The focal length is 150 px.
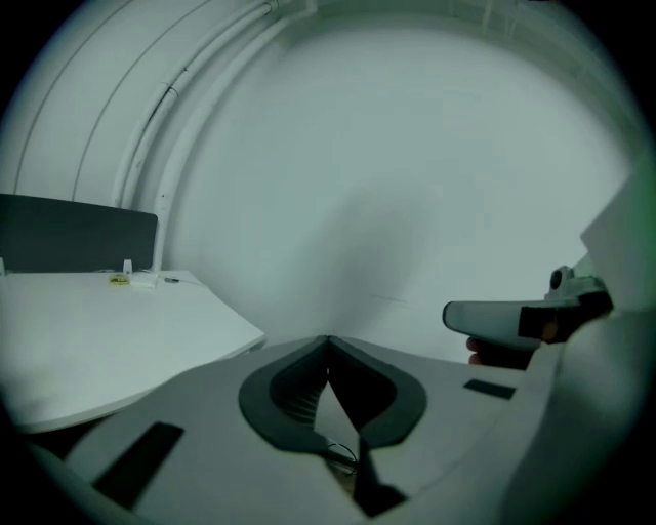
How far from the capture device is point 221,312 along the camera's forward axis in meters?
0.467

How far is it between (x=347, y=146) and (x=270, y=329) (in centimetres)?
77.3

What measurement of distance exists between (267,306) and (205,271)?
462mm

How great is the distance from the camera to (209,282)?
0.705 m

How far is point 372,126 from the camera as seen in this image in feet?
1.497

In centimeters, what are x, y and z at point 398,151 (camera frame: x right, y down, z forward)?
(23.1, -37.4, 43.3)

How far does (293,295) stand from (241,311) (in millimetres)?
301

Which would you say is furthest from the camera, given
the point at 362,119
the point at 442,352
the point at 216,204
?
the point at 216,204

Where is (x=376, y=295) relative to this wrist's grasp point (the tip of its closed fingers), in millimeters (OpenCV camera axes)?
(138, 51, 353)

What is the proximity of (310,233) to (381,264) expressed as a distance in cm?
25.9

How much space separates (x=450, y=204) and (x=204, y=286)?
990 mm

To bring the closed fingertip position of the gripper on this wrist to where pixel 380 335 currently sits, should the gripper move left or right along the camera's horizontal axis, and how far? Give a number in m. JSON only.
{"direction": "right", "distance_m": 0.157}

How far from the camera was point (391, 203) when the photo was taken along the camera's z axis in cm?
44.6

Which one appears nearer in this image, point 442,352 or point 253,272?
point 442,352

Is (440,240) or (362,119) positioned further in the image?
(362,119)

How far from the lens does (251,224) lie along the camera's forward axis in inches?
23.94

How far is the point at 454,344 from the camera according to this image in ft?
1.271

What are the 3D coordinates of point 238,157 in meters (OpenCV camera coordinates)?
(-0.473, -0.545, 0.647)

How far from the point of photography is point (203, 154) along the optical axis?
0.610m

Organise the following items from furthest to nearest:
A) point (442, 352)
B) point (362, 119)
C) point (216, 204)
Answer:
1. point (216, 204)
2. point (362, 119)
3. point (442, 352)

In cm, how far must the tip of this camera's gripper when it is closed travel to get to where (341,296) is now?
39.3

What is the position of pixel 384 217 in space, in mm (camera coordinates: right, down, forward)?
(170, -137, 453)

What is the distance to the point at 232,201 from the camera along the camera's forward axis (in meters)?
0.649

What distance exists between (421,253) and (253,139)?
910 millimetres

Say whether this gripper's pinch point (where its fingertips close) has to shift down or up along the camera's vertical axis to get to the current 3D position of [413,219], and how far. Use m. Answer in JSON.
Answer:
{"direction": "up", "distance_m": 0.181}

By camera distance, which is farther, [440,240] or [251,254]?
[251,254]

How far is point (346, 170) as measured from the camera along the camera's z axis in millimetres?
487
